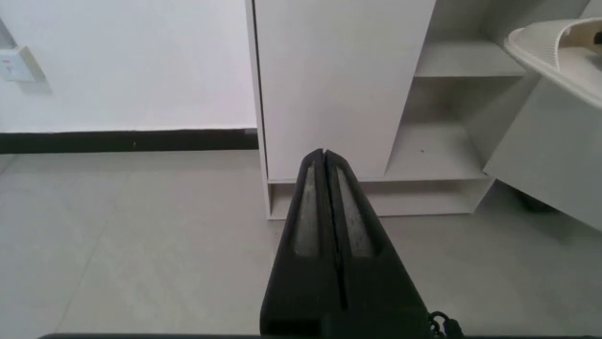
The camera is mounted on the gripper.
real distance pixel (88, 75) to pixel (248, 327): 63.7 centimetres.
pixel (228, 221) camera depth: 68.4 centimetres.
camera-to-pixel (219, 97) distance: 74.4 centimetres.
depth of pixel (88, 75): 68.3 centimetres.
pixel (249, 216) observed depth: 69.6 centimetres.
